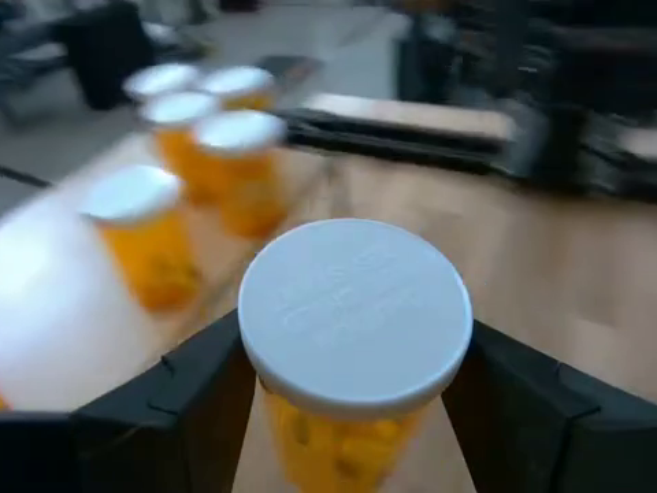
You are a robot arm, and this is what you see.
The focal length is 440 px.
Q: closer to camera: the point at x=6, y=377 or the point at x=85, y=288?
A: the point at x=6, y=377
Q: closer to camera: the point at x=70, y=117 or the point at x=23, y=189?
A: the point at x=23, y=189
Q: closer to camera: the point at x=654, y=136 or the point at x=579, y=327?
A: the point at x=579, y=327
Q: Determine the distance from the point at x=245, y=36 to the point at x=23, y=189. Give it in cm.
A: 221.3 centimetres
